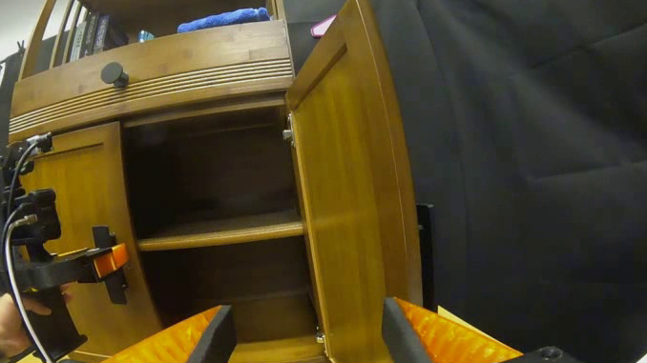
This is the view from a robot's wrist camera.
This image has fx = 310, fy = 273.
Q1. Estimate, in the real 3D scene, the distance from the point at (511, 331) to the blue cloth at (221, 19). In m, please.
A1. Roughly 1.298 metres in a straight line.

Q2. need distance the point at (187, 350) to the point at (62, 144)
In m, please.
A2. Roughly 0.488 metres.

